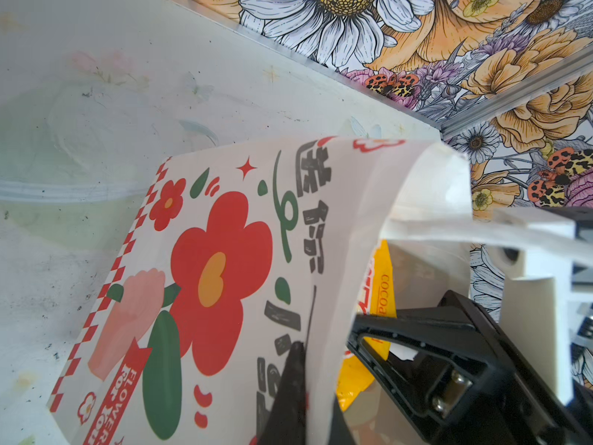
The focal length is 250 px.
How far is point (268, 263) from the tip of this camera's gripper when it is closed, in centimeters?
3.9

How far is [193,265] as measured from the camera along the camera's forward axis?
0.505 feet

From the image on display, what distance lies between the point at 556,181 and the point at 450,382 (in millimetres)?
740

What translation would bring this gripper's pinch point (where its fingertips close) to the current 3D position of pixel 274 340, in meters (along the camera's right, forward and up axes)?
(-0.012, 0.005, 0.004)

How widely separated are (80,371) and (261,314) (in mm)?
197

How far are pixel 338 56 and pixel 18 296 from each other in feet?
2.022

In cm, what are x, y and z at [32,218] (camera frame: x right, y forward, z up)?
(-26.6, 26.3, 0.4)

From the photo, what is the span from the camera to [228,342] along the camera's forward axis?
118mm

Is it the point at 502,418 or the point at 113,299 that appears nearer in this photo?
the point at 502,418

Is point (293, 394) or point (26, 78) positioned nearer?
point (293, 394)

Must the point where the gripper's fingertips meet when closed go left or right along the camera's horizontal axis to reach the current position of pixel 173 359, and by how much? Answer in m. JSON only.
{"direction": "left", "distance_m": 0.069}

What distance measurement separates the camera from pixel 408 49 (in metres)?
0.527

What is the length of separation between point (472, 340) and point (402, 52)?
1.935ft

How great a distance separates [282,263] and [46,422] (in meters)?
0.304

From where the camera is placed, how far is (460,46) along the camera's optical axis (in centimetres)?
52.2

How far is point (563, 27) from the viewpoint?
0.486m

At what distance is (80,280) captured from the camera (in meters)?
0.273

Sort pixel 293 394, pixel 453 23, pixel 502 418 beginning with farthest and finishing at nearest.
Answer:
pixel 453 23
pixel 502 418
pixel 293 394

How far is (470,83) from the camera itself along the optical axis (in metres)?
0.635

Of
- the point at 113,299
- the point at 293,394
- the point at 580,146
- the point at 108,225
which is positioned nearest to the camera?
the point at 293,394

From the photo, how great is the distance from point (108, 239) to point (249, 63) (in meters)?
0.340

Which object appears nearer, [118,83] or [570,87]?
[118,83]

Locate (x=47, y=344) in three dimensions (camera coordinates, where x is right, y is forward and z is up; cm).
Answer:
(-23.8, 25.3, -10.9)

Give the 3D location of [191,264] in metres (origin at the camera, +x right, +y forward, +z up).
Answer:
(-0.063, 0.155, -0.024)

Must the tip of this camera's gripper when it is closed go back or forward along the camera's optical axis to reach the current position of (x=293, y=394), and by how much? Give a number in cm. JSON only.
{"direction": "back", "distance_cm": 2.5}

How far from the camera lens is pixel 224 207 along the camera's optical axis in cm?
14.9

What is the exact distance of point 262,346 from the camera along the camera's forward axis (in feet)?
0.344
